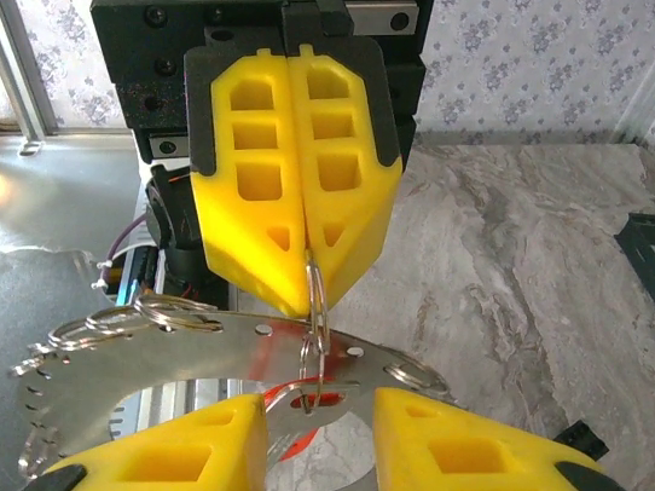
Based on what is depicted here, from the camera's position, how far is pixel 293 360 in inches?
4.30

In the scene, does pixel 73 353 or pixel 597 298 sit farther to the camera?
pixel 597 298

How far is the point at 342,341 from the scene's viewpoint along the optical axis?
10.7cm

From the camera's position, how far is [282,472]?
39.5cm

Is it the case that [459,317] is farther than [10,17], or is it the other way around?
[10,17]

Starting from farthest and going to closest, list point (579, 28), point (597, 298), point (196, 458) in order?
1. point (579, 28)
2. point (597, 298)
3. point (196, 458)

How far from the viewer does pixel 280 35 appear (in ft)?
0.431

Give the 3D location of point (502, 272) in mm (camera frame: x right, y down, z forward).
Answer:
(214, 33, 585)

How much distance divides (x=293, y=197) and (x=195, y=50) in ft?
0.165

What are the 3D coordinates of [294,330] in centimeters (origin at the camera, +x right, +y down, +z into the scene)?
(-0.7, 1.9, 10.5)

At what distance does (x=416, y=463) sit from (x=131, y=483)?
0.124 ft

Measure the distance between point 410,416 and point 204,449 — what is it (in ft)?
0.110

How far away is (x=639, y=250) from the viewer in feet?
1.966

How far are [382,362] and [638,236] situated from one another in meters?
0.625

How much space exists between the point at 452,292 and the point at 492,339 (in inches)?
2.78

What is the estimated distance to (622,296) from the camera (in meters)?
0.573

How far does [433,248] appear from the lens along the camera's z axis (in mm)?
604

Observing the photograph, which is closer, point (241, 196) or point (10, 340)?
point (241, 196)

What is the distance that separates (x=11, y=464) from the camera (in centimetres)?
37.8

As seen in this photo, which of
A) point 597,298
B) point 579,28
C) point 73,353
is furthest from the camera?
point 579,28

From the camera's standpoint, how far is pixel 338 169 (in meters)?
0.117

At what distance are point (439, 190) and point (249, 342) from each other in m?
0.621

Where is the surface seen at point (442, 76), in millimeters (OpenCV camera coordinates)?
(186, -273, 759)
